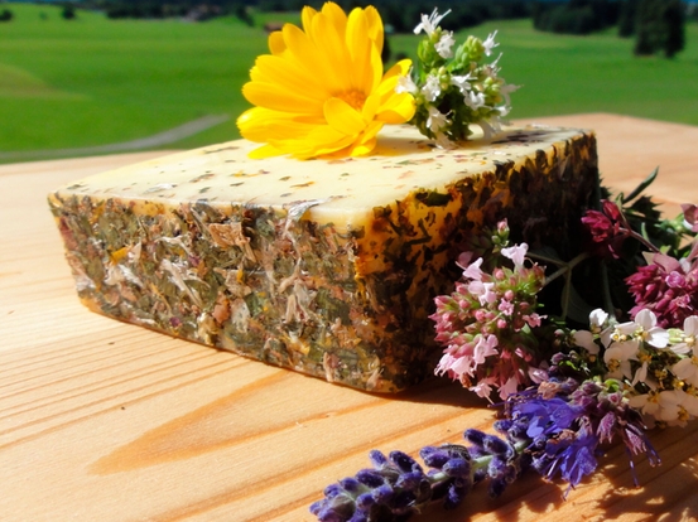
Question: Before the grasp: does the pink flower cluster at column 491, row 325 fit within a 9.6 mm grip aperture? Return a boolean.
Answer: False

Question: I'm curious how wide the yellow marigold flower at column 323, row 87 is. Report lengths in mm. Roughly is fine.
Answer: 49

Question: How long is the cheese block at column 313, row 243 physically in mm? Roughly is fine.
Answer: 135

